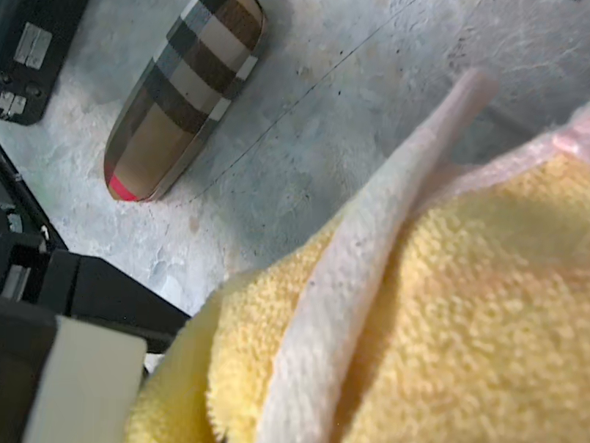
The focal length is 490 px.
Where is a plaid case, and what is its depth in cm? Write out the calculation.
Position in the image: (185, 94)
Edges: (144, 71), (220, 119)
Size in the image = √((220 - 144)² + (119 - 71)²) = 90 px
Actual size ≈ 6.1 cm
Distance = focal length × actual size / size in the image = 490 × 6.1 / 90 = 33.2 cm
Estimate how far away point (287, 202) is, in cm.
30.1
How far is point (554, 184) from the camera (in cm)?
8.7
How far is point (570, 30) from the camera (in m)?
0.201
